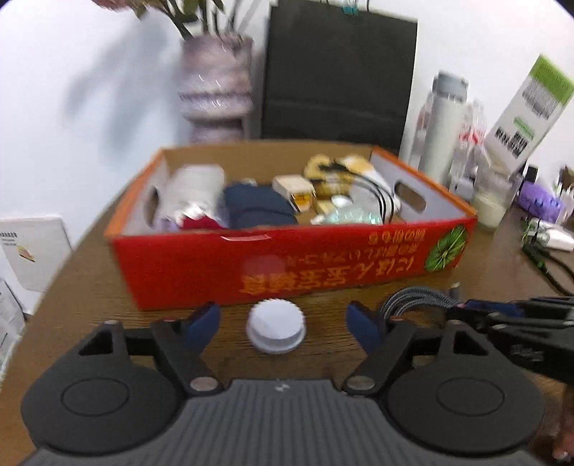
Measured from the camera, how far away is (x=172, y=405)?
48mm

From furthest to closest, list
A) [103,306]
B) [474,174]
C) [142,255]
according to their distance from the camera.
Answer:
[474,174] → [103,306] → [142,255]

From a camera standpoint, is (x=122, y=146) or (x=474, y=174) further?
(x=474, y=174)

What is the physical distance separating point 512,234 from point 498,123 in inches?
8.15

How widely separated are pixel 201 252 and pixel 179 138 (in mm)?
445

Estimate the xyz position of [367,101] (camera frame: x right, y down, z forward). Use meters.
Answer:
(0.143, -0.235, 0.399)

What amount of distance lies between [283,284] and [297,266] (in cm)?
1.9

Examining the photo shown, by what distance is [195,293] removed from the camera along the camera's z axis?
7.22 inches

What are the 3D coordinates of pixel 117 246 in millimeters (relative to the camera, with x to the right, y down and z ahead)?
(-104, 4, 145)

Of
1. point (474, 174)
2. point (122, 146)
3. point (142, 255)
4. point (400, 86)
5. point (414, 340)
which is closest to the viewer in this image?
point (414, 340)

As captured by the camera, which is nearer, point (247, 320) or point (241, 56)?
point (247, 320)

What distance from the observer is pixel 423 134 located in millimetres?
531

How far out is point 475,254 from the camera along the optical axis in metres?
0.291

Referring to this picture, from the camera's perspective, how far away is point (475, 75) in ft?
1.483

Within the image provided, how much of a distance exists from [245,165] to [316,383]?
0.339m

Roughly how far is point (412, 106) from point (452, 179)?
193 mm

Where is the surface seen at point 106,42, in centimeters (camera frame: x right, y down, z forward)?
(-38.0, -42.2, 35.6)

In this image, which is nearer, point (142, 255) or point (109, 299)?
point (142, 255)

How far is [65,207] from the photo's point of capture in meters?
0.552

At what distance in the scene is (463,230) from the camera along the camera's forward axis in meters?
0.221

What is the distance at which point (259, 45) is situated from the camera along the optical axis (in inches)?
16.52

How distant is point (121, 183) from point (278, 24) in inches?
19.07

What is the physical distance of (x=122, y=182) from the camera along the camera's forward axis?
1.783ft
